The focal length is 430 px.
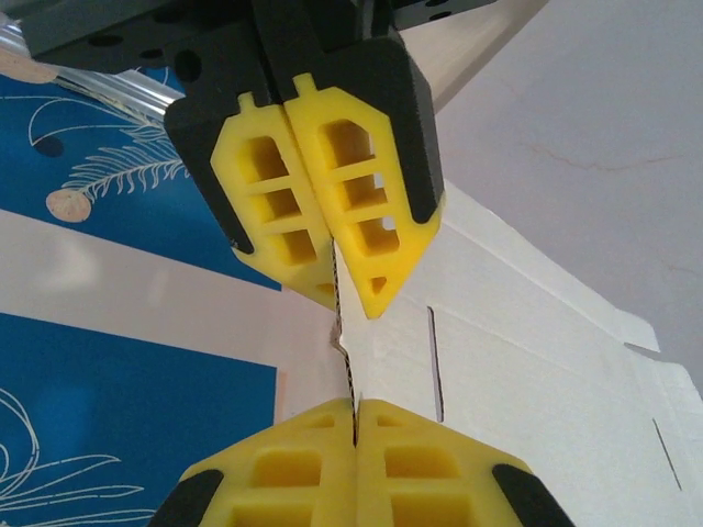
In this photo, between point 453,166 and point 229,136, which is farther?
point 453,166

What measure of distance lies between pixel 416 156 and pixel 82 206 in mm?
599

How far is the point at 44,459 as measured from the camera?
1.373ft

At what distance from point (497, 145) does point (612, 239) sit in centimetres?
21.9

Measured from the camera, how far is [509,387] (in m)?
0.173

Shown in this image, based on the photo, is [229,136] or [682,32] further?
[682,32]

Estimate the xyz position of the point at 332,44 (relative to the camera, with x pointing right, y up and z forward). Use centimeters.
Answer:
(-0.4, 4.0, 8.0)

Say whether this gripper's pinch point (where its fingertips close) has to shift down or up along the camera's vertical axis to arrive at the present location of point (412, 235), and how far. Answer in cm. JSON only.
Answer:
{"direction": "up", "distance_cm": 4.1}

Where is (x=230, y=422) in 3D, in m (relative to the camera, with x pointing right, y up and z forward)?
(-0.154, -0.201, 0.542)

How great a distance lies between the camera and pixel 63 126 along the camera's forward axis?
599mm

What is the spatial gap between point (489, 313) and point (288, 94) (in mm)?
119

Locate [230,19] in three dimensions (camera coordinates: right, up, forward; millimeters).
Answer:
(-24, 49, 86)

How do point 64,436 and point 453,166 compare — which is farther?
point 453,166

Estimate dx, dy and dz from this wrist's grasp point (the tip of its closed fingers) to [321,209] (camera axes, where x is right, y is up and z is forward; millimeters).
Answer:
(-9, 48, 9)

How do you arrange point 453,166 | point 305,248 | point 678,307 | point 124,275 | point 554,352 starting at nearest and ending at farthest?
1. point 305,248
2. point 554,352
3. point 678,307
4. point 124,275
5. point 453,166

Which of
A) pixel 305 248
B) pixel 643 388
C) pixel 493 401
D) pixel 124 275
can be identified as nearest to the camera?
pixel 305 248

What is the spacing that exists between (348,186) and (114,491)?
1.598 ft

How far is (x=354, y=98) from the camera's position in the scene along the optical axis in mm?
85

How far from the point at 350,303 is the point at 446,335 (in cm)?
5.4

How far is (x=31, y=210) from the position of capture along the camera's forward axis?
0.521 metres

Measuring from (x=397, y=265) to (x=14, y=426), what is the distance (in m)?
0.486

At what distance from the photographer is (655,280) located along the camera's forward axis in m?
0.361

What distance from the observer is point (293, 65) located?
83 millimetres

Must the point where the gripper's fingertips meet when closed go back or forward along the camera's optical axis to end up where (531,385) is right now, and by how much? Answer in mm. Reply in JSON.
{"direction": "forward", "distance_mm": 90}

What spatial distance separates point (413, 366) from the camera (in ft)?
0.452

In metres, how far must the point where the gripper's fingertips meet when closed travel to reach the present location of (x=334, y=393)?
0.585

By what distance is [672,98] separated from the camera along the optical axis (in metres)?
0.395
